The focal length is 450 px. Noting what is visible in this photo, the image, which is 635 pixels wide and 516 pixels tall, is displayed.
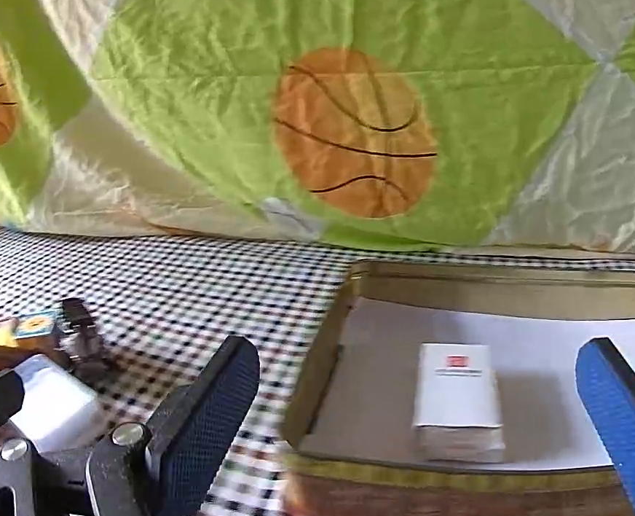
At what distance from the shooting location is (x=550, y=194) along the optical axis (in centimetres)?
38.5

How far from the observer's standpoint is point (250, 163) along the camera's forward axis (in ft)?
1.415

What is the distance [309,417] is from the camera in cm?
23.1

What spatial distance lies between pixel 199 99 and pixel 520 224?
342mm

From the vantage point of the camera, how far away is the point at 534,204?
1.287 ft

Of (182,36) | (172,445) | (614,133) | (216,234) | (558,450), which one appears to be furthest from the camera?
(216,234)

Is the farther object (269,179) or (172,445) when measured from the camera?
(269,179)

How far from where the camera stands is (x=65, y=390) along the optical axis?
23.6cm

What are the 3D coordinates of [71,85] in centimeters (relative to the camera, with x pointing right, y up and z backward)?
(-31.1, 19.4, -45.9)

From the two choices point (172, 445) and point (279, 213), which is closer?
point (172, 445)

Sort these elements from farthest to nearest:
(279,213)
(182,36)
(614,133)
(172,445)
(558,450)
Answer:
1. (279,213)
2. (182,36)
3. (614,133)
4. (558,450)
5. (172,445)

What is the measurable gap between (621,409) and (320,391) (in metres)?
0.195

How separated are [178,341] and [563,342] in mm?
285

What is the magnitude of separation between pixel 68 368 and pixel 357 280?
22.7 cm

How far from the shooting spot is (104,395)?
0.871 ft

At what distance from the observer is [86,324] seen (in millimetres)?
258

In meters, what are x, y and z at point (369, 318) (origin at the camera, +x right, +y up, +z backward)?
(0.038, -0.045, -0.327)

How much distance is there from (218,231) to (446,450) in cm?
37.7

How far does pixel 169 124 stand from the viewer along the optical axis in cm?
43.9

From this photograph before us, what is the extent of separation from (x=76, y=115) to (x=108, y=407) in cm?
37.2

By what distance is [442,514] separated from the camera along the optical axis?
155 mm

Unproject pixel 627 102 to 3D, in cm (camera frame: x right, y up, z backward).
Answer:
(29.1, 14.8, -33.3)

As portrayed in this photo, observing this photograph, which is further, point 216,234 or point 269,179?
point 216,234
